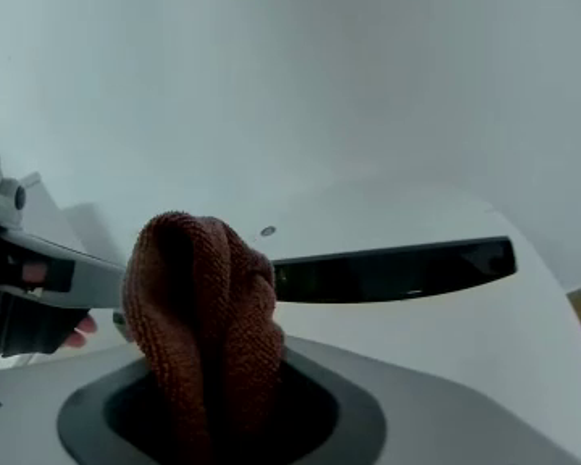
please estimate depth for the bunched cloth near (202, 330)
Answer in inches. It's about 2.9 inches away.
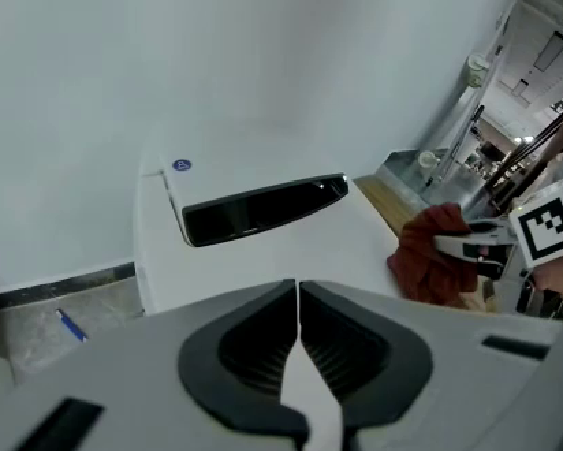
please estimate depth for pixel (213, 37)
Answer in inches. It's about 8.9 inches away.
